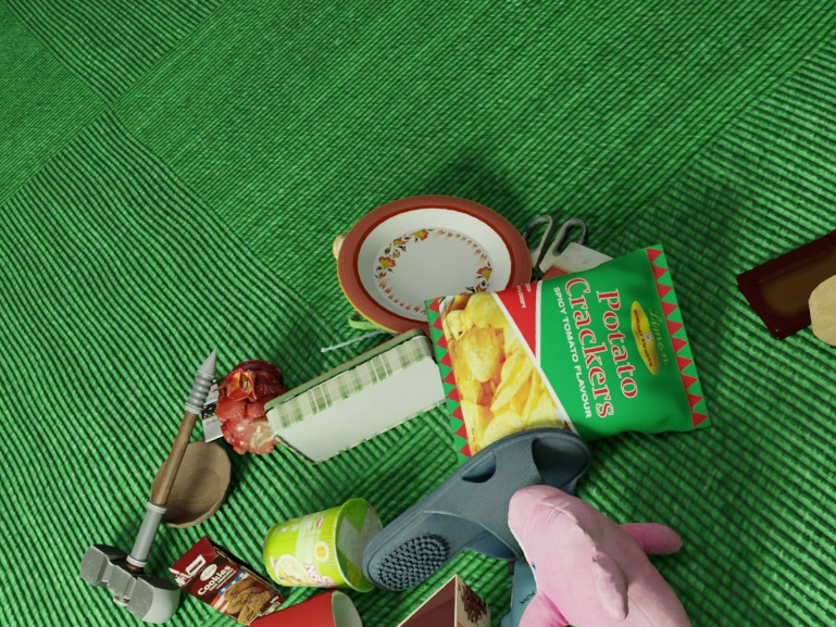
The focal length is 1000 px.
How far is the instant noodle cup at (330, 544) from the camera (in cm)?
107.4
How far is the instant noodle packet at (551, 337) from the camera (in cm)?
102.9
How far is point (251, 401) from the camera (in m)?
1.159
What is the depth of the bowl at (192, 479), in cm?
123.2
